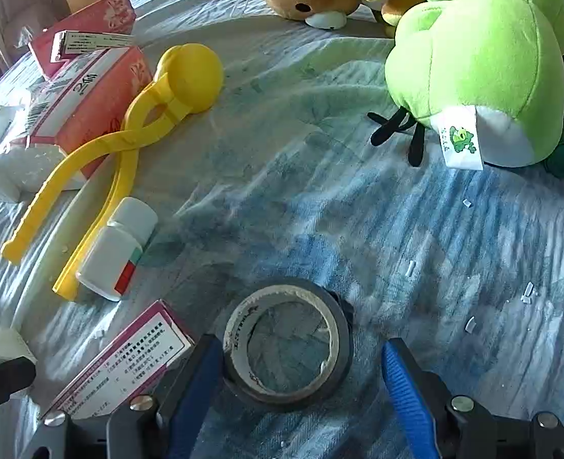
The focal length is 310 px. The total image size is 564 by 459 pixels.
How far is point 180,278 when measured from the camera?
153mm

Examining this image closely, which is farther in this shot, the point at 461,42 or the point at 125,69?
the point at 125,69

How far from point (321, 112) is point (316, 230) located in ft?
0.316

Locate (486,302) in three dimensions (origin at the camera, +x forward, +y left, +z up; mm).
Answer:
(139, -110, -37)

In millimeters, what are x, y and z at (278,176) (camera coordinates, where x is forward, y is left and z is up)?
(182, 2, 31)

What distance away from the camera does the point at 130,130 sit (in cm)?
16.8

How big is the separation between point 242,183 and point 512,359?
18.2 cm

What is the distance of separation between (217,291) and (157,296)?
0.103 feet

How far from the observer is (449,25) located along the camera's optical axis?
5.64 inches

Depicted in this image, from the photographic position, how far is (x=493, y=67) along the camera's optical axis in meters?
0.124

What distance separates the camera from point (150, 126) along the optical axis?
18.0cm

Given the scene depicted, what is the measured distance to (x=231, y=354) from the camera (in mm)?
117

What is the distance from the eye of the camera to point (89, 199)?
0.172 m

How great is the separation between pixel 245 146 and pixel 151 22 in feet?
1.006

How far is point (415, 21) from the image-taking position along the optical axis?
17.7 cm

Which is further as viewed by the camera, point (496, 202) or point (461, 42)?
point (496, 202)

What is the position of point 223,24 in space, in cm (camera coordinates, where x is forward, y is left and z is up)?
(27.7, 6.4, 21.8)

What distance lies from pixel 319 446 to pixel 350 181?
0.462 feet

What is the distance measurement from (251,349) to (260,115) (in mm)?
154

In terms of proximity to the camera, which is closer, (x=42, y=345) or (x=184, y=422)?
(x=184, y=422)

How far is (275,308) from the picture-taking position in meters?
0.139

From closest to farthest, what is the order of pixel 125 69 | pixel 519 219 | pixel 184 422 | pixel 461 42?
pixel 184 422
pixel 461 42
pixel 519 219
pixel 125 69

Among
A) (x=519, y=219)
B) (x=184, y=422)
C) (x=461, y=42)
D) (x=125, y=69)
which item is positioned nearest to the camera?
(x=184, y=422)
